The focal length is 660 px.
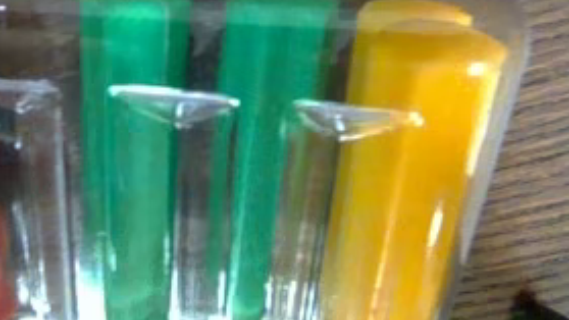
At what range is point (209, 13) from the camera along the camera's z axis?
0.062 meters

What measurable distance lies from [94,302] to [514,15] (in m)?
0.059

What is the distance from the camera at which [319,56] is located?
0.202 ft

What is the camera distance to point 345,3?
0.199ft

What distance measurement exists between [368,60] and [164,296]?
0.036 metres

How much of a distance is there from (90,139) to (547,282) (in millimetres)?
68

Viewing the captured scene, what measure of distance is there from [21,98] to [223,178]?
0.073ft

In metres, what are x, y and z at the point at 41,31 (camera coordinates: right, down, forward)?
(-0.024, -0.013, 0.062)

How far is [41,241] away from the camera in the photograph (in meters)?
0.072

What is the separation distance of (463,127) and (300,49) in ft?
0.053

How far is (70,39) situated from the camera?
2.47 inches

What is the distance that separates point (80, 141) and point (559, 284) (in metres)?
0.070

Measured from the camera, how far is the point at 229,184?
6.9cm

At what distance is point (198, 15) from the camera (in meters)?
0.062

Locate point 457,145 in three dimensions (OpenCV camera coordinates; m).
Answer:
(0.015, -0.001, 0.063)

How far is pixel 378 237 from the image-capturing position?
68 mm

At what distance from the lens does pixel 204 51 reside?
0.207 ft

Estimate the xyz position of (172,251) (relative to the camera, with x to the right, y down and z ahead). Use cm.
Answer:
(-1.3, 1.0, 7.3)
